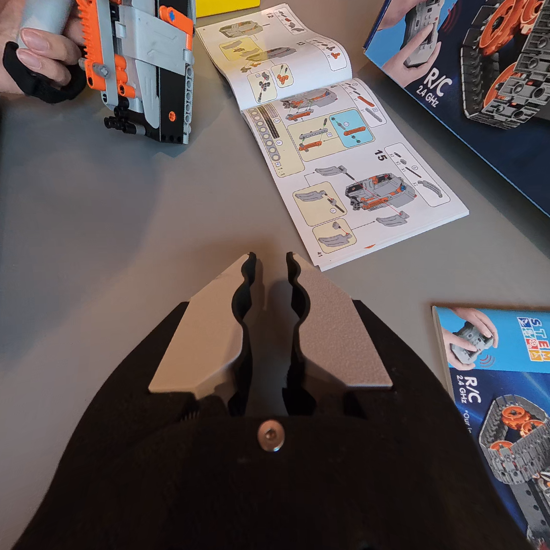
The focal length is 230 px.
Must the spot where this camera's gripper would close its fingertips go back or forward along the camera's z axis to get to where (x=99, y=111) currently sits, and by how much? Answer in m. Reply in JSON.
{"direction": "forward", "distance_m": 0.089}

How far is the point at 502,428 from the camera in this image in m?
0.122

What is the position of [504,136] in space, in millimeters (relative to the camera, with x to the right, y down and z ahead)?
(153, -92, 154)

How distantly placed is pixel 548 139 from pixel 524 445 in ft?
0.571

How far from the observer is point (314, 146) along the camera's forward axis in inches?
8.01

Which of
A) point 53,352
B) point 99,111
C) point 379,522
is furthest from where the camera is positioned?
point 99,111

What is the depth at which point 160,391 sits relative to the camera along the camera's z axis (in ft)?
0.206

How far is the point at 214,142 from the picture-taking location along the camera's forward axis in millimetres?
218

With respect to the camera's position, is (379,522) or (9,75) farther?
(9,75)

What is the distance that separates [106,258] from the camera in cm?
17.5

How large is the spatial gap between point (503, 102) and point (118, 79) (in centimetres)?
26.4

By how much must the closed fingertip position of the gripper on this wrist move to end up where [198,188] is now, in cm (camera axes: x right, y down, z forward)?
(-6.4, -6.1, 4.4)

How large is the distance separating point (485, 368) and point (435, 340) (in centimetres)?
2.7

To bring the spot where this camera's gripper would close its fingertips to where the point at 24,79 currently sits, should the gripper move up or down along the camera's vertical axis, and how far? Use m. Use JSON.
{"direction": "up", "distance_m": 0.152}

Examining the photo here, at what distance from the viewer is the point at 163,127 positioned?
0.189m

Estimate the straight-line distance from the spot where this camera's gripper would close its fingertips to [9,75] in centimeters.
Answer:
27.6

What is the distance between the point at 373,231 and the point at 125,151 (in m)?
0.236

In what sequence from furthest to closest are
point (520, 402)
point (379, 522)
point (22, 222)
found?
point (22, 222)
point (520, 402)
point (379, 522)

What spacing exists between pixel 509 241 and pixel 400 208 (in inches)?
3.04

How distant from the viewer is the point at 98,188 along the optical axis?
0.662 ft

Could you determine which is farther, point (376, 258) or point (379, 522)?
point (376, 258)

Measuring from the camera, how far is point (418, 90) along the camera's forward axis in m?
0.191

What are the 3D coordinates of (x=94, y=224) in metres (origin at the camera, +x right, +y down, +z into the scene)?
(-0.147, -0.041, 0.188)

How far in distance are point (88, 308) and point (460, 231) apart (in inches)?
10.74

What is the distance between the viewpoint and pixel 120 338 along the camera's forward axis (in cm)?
15.2

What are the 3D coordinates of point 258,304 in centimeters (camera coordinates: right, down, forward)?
(-1.1, 2.0, 15.6)

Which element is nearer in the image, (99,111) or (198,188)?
(198,188)
